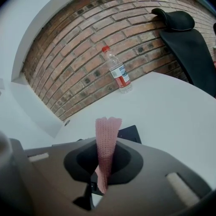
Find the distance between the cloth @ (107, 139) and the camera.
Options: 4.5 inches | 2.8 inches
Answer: 2.8 inches
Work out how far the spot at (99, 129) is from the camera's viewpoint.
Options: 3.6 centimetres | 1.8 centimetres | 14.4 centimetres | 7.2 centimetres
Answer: 7.2 centimetres
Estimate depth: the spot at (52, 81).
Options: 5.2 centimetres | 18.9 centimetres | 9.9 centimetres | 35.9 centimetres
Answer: 35.9 centimetres
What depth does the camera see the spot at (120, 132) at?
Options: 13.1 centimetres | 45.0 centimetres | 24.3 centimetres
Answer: 13.1 centimetres
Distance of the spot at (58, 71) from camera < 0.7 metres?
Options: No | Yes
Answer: Yes
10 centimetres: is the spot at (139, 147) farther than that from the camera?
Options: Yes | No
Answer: No
